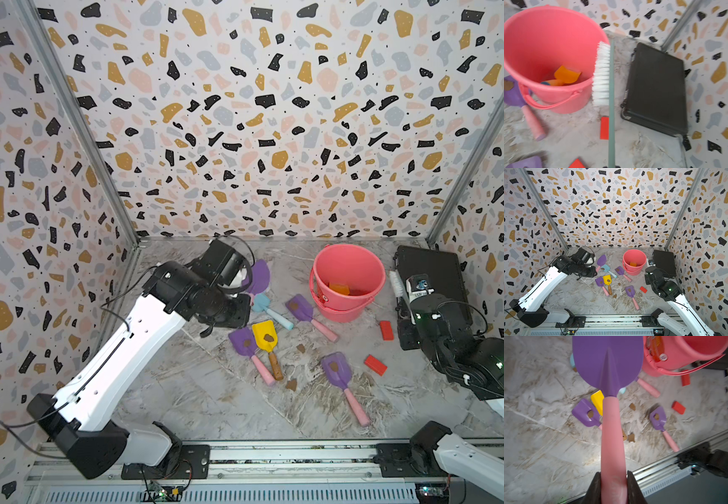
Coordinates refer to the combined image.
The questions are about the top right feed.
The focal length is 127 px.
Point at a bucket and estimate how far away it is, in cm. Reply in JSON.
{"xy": [531, 38], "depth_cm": 29.4}
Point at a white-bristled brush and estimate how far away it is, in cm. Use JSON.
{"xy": [601, 73], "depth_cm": 12.1}
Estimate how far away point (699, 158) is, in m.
0.413
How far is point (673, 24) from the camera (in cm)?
56.7
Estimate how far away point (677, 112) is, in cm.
40.1
